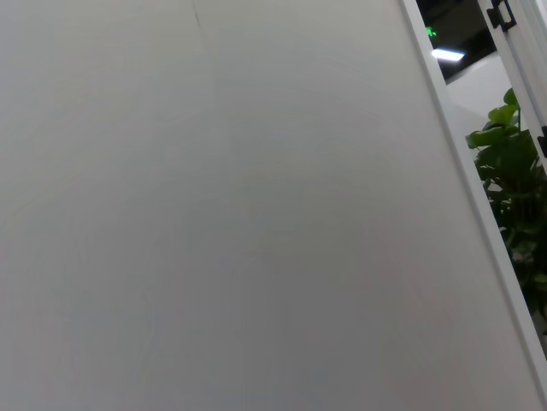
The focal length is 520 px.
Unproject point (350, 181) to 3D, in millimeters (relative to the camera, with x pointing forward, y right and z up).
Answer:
(567, 78, 28)

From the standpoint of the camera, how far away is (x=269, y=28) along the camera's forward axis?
54.1cm

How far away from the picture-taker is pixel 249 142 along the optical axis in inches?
19.28

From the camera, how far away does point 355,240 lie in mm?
552

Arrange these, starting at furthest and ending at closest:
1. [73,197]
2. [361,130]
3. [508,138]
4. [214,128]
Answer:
[508,138] → [361,130] → [214,128] → [73,197]

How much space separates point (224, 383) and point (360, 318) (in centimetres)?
17.1

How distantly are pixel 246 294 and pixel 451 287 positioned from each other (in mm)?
307

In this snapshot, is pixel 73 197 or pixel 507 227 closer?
pixel 73 197

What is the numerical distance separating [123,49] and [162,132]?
74 millimetres

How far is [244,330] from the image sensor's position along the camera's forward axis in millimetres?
442

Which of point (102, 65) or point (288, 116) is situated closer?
point (102, 65)

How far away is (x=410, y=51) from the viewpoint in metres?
0.697

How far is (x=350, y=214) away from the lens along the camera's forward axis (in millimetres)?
555

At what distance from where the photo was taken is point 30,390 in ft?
1.102

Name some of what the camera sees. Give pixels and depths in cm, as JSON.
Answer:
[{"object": "green plant", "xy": [513, 171], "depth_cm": 171.8}]

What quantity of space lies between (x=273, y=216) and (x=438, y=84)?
37.5 cm

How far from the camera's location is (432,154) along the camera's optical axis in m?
0.676

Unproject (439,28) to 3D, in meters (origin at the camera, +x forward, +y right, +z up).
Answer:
(3.188, 0.979, 1.086)
